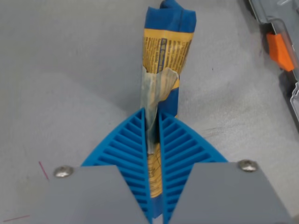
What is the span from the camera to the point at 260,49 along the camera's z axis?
197 millimetres

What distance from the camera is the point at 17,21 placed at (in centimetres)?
18.6

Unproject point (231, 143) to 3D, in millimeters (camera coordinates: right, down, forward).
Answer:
(64, 23, 227)

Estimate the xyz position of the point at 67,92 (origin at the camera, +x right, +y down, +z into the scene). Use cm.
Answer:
(-6.1, -1.7, 20.6)

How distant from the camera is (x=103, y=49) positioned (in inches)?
7.64

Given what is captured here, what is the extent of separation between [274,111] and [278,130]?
0.70 inches

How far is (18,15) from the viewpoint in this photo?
0.18 meters

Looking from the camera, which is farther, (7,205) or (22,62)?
(7,205)

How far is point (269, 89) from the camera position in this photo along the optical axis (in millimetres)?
209

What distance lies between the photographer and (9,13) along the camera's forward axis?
0.18m

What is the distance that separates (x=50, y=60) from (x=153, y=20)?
0.279 feet

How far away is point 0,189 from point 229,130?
194mm

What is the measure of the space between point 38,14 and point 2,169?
12.9cm

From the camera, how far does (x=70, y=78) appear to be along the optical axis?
202 mm

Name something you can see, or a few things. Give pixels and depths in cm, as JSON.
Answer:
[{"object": "gray tabletop", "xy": [70, 70], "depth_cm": 19.9}, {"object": "tool case", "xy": [280, 51], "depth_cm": 18.1}, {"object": "blue bag", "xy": [164, 70], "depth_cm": 15.5}]

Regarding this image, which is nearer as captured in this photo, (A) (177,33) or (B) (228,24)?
(A) (177,33)

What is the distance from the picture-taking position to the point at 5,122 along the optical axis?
21.5 cm

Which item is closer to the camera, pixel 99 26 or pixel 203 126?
pixel 99 26
